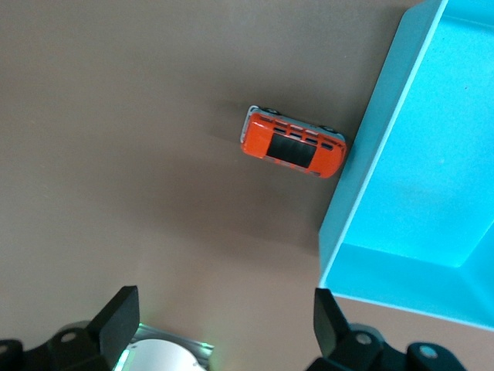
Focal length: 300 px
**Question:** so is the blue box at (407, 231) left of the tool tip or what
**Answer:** Nope.

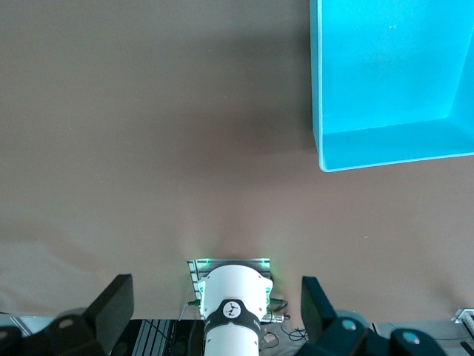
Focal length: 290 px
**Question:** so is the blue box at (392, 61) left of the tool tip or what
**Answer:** Nope.

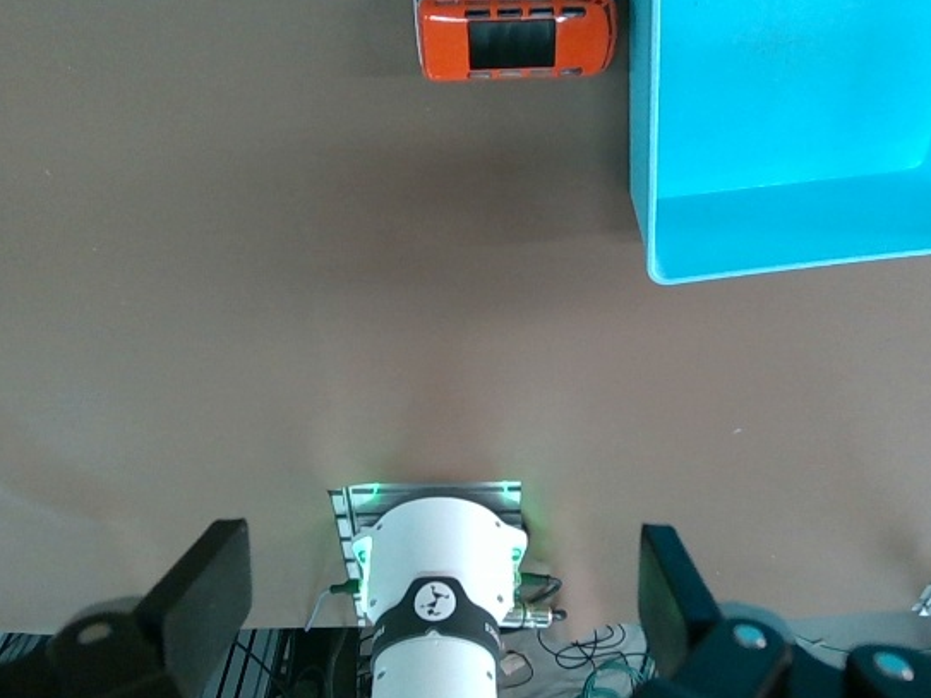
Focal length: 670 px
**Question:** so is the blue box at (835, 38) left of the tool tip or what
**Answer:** Nope.

